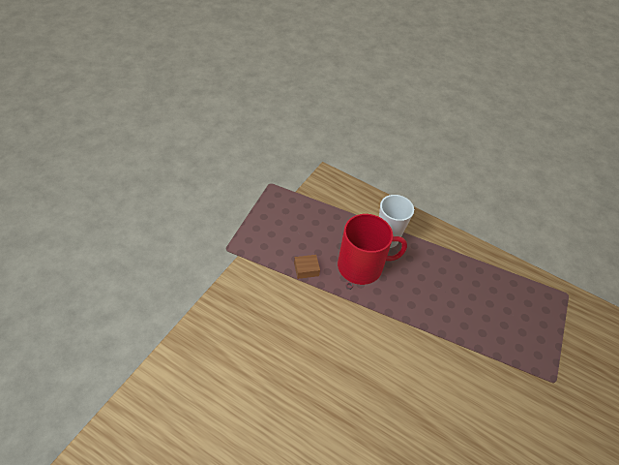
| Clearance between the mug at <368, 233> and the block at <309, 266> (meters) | 0.041 meters |
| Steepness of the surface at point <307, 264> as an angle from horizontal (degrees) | 0 deg |
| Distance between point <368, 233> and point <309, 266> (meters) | 0.134 meters |
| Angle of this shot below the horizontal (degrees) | 52 deg |
